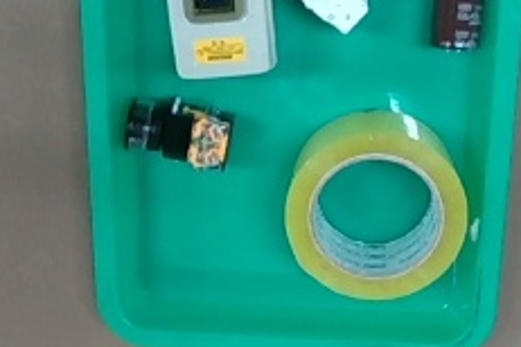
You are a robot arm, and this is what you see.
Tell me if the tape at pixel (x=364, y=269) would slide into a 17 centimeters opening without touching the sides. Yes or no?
Yes.
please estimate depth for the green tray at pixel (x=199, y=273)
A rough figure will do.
I'd say 24 inches.
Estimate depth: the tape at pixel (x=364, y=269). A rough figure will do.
22 inches.
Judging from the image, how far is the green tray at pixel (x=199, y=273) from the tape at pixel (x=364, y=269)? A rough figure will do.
Best guess: 5 inches.
